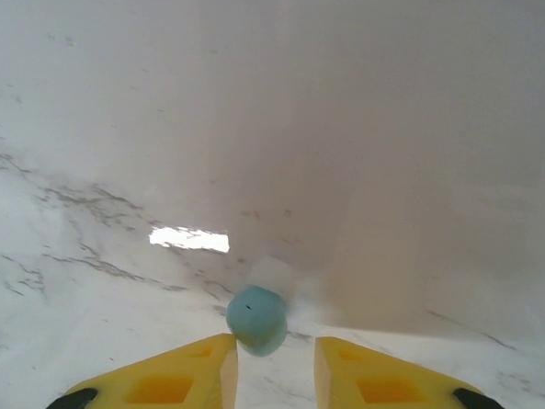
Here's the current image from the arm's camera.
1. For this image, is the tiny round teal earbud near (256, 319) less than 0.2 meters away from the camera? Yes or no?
yes
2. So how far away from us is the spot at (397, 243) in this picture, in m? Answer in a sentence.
The spot at (397, 243) lies at roughly 0.087 meters from the camera.
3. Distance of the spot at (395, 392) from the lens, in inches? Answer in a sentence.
The estimated depth of the spot at (395, 392) from the camera is 2.8 inches.
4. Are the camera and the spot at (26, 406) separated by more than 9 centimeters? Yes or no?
yes
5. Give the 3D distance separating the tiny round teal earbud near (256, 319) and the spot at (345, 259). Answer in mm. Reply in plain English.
Straight-line distance, the tiny round teal earbud near (256, 319) to the spot at (345, 259): 28 millimeters.
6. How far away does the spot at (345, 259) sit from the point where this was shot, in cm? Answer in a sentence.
The spot at (345, 259) appears at a camera distance of 9.2 centimeters.
